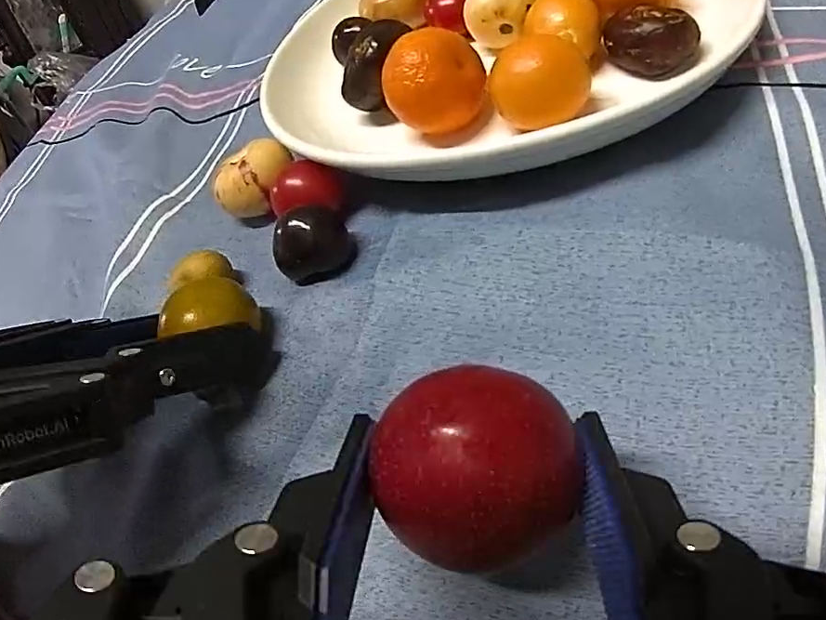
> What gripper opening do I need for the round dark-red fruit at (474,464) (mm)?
38 millimetres
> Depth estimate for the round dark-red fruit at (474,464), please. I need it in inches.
3.6 inches
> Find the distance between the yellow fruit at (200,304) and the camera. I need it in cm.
17.8 centimetres
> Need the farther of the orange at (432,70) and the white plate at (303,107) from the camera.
The white plate
